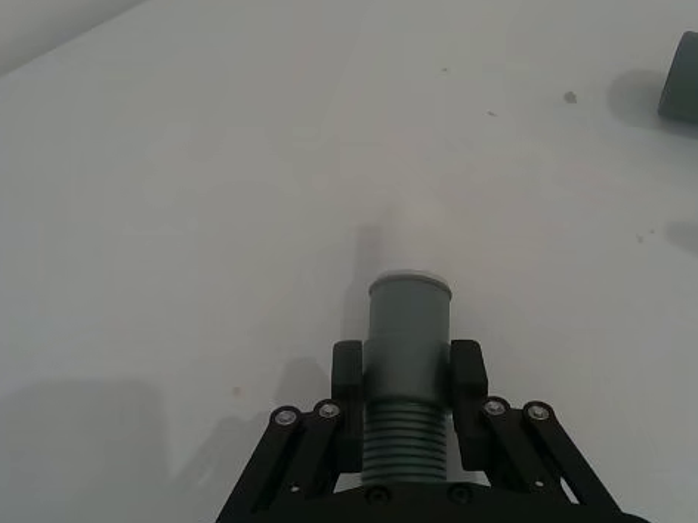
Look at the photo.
Q: What depth does the camera see the spot at [62, 392] at in millimetres? Tell me briefly.
A: The spot at [62, 392] sits about 170 millimetres away.
Q: I want to know how far the spot at [64, 469] is from the camera. Answer in millimetres. Tell me briefly.
A: Around 160 millimetres.
Q: the depth at the spot at [284, 243] in millimetres? Tell me briefly.
A: Roughly 187 millimetres from the viewpoint.
